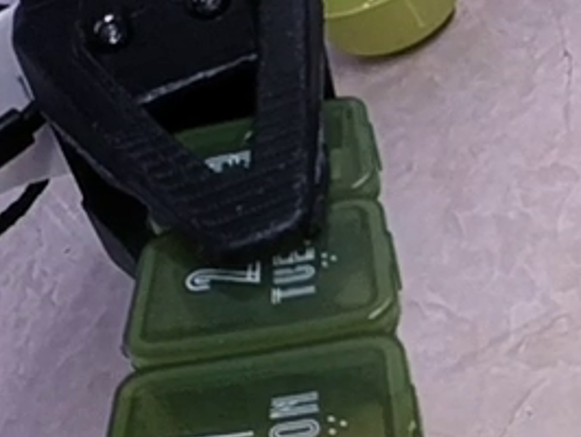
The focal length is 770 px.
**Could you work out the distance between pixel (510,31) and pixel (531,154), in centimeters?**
Around 11.9 centimeters.

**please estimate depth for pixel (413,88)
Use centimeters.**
Approximately 45.7 centimeters.

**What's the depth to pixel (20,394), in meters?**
I'd estimate 0.418 meters.

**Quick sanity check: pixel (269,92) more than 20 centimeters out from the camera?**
no

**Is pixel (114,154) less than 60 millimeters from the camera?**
no

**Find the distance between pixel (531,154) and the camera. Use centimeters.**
Close to 36.7 centimeters.

